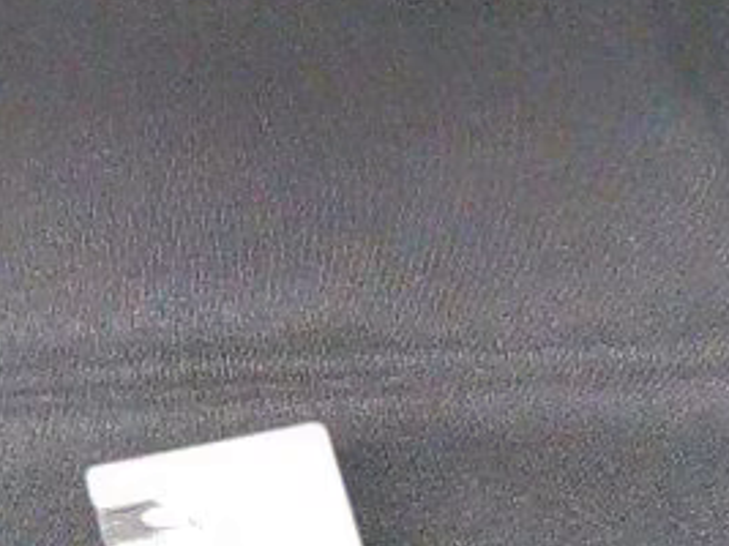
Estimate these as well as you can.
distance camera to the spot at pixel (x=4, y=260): 23cm.
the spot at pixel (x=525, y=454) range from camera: 22cm.
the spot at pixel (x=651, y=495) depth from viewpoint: 22cm.
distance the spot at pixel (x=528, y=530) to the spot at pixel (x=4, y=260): 12cm.
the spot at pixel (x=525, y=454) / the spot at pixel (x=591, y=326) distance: 3cm.
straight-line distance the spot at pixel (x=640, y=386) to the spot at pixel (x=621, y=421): 1cm.
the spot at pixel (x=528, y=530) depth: 21cm.
